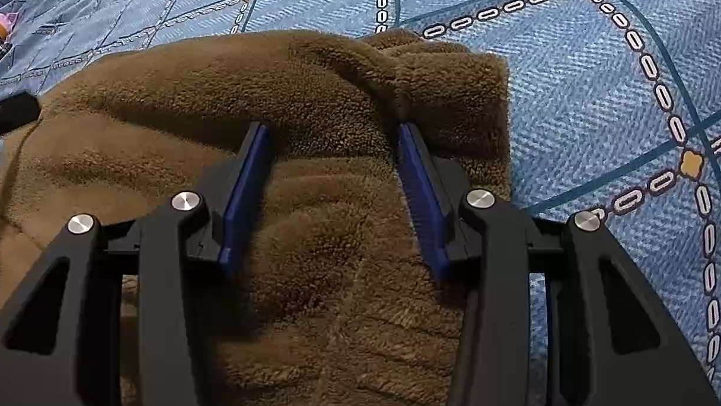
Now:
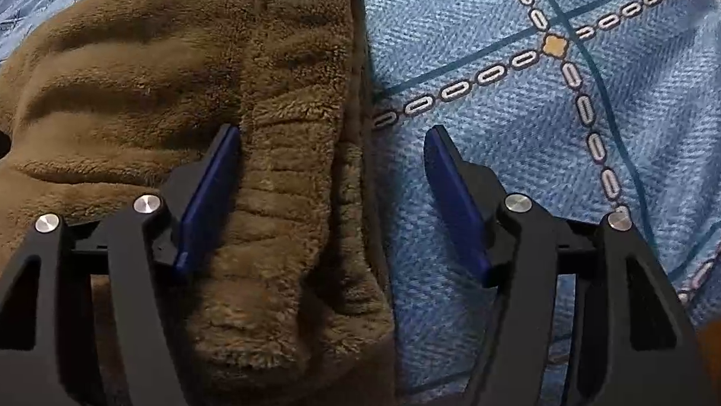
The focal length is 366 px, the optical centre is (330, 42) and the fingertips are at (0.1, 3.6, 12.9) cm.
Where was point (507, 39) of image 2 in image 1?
[646, 155]
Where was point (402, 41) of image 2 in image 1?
[531, 150]
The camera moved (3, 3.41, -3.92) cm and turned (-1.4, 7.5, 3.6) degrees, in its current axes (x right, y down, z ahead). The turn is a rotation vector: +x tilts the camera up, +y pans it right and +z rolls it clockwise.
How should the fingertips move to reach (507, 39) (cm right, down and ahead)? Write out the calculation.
In image 1: (646, 155)
Lens distortion: too large to triangulate
Depth by eye ≈ 14.8 cm
Right of the camera ≈ 7.8 cm
Down from the camera ≈ -0.1 cm
From the fingertips = (right, down, depth) - fingertips = (7.8, -0.1, 14.8) - (0.1, 3.6, 12.9) = (7.7, -3.7, 1.9) cm
Between the fingers? no
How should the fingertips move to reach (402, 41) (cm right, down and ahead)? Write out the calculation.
In image 1: (531, 150)
Lens distortion: too large to triangulate
Depth by eye ≈ 17.0 cm
Right of the camera = (x - centre x) · depth / focal length = (402 - 330) · 17.0 / 366 = 3.3 cm
Down from the camera = (y - centre y) · depth / focal length = (41 - 42) · 17.0 / 366 = 0.0 cm
From the fingertips = (right, down, depth) - fingertips = (3.3, 0.0, 17.0) - (0.1, 3.6, 12.9) = (3.2, -3.6, 4.1) cm
Between the fingers? no
